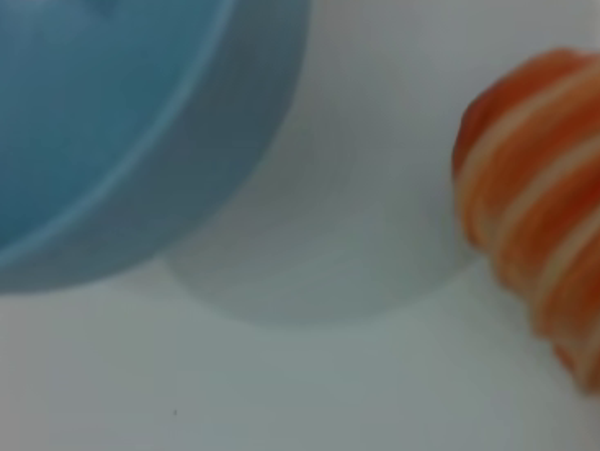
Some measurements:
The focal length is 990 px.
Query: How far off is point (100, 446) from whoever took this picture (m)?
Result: Roughly 0.303 m from the viewpoint.
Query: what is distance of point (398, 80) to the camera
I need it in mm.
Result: Approximately 296 mm.
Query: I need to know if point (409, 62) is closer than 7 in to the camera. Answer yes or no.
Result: no
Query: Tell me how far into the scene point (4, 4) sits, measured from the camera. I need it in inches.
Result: 11.4 in from the camera.
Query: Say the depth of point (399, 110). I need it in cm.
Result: Estimated at 29.1 cm.
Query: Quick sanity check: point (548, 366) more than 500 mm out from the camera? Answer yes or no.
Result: no
